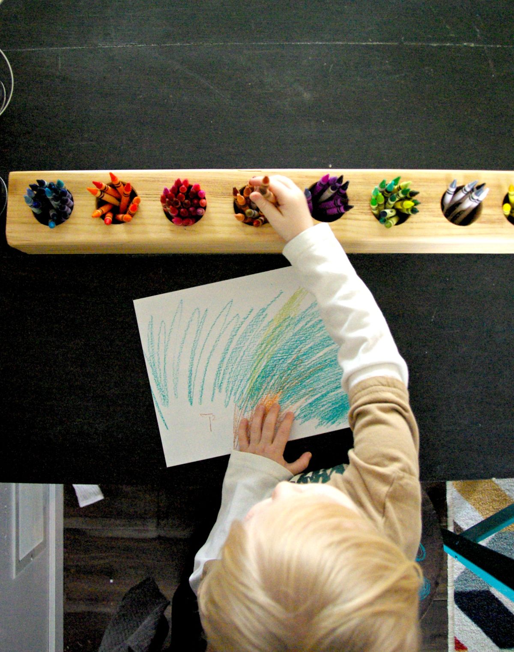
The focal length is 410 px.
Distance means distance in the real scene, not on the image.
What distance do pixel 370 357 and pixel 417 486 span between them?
0.49 feet

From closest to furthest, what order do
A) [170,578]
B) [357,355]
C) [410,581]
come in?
[410,581]
[357,355]
[170,578]

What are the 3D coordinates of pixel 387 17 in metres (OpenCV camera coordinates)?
(0.18, -0.43, 0.58)

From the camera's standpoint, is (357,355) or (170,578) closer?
(357,355)

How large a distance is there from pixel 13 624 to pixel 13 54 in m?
0.95

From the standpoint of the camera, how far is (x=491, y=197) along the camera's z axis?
51 centimetres

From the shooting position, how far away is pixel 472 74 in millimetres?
580

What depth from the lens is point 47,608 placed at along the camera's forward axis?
88 cm

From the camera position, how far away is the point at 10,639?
0.74m

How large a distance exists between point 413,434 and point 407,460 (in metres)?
0.04

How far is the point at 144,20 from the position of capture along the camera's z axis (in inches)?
23.0

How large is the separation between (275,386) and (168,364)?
15 cm

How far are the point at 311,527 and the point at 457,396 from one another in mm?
293

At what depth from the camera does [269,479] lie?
524 millimetres

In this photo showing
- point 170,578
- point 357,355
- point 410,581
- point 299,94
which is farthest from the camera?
point 170,578

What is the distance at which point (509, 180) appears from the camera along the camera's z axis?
1.67 ft

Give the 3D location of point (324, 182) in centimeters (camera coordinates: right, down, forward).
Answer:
(8, -17, 48)

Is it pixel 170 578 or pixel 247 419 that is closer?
pixel 247 419

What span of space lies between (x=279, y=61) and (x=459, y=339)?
46 cm

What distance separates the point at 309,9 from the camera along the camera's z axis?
58cm

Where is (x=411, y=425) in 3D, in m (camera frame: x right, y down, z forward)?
(0.18, 0.11, 0.48)

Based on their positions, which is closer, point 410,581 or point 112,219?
point 410,581

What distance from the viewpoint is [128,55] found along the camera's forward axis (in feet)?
1.91
